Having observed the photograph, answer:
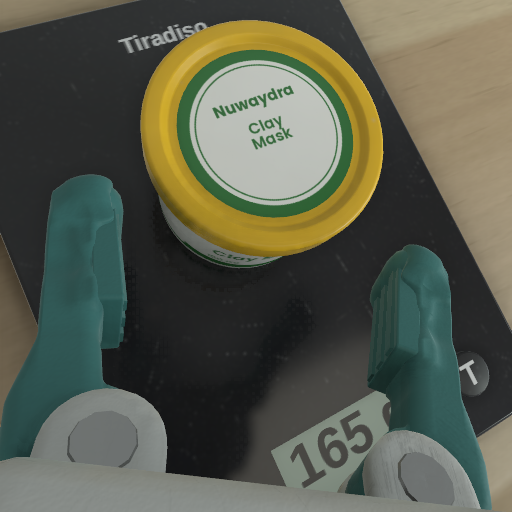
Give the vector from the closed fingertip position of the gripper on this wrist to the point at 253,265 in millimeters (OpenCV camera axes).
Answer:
(-1, 7, 36)

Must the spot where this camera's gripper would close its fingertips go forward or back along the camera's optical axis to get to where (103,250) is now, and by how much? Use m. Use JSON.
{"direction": "back", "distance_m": 0.031}

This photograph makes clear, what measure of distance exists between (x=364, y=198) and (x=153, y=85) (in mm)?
66

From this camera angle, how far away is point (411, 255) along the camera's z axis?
116 millimetres

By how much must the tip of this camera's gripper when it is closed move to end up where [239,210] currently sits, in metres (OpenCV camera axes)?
(-0.005, -0.008, -0.007)

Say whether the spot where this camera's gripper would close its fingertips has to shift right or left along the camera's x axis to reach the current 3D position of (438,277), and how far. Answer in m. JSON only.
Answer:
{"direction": "right", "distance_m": 0.047}

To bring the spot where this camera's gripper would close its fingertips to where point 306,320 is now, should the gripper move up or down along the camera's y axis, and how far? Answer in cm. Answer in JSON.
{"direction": "down", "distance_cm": 2.9}

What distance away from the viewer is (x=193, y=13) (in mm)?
184

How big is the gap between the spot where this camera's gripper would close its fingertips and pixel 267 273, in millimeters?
46

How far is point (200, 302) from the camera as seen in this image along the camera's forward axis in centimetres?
16.0

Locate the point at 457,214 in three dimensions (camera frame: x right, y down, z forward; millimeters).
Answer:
(98, -20, 212)

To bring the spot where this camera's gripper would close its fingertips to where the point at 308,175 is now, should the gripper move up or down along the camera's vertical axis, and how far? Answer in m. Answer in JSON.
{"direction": "up", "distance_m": 0.019}

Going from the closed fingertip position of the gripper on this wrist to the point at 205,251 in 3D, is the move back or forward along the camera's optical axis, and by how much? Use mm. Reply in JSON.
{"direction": "forward", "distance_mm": 26}

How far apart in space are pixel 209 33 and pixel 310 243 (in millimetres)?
66

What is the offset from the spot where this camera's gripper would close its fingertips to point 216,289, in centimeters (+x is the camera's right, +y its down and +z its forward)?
(-1.5, 1.6, 3.9)

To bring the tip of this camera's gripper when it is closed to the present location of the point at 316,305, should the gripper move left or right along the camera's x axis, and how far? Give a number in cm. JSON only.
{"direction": "right", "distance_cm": 2.3}

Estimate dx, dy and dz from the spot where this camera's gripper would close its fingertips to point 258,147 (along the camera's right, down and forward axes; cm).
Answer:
(0.1, -2.6, -0.2)

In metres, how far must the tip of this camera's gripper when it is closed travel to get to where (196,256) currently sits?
0.05

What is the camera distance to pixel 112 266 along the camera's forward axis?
8.9cm

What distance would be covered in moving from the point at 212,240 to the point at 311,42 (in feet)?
0.22
